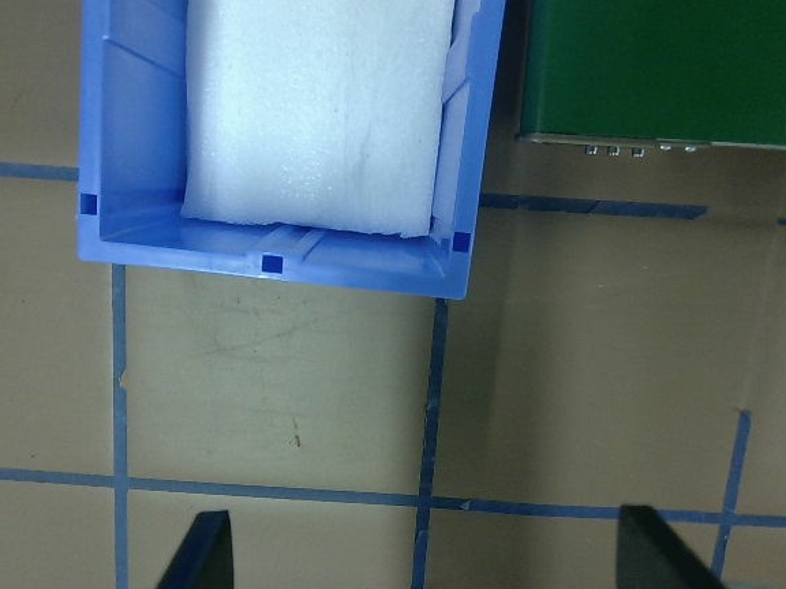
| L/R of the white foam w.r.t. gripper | Left |
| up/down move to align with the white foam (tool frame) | Up: 17.8 cm |
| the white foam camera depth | 40.2 cm |
